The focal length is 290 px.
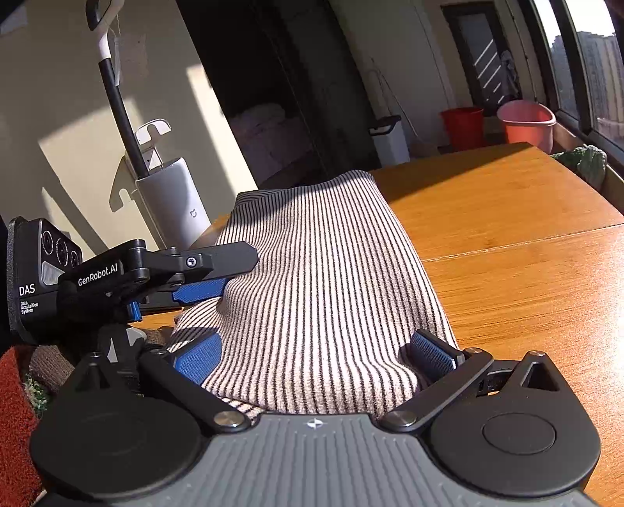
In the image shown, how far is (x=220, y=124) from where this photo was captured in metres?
0.830

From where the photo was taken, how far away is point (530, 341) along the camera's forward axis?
0.124 m

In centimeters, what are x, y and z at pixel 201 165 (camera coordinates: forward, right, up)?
(78.3, -34.3, 29.8)

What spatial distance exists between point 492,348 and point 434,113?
228.4cm

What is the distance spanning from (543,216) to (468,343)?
15.6 cm

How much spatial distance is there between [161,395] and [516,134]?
1.895 meters

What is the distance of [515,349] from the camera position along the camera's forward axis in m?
0.125

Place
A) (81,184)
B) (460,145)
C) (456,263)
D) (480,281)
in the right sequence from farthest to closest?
(460,145)
(81,184)
(456,263)
(480,281)

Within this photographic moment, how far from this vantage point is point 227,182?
867mm

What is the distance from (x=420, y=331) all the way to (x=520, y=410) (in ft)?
0.224

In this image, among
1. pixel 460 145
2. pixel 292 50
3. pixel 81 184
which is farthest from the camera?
pixel 460 145

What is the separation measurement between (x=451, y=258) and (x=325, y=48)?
2.280 m

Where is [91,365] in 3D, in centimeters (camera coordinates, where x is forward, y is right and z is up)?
(7.1, -7.5, -3.4)

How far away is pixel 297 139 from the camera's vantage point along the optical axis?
2206 mm

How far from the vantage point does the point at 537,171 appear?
0.260 m

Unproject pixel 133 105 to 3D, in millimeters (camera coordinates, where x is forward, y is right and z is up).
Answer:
(578, -493, 431)

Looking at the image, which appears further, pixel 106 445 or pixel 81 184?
pixel 81 184

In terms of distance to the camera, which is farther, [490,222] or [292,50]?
[292,50]

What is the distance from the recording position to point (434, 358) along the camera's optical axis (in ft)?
0.334

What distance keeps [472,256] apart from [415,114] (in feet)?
7.165

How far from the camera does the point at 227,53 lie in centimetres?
139.8

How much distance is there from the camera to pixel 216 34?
126.8 centimetres
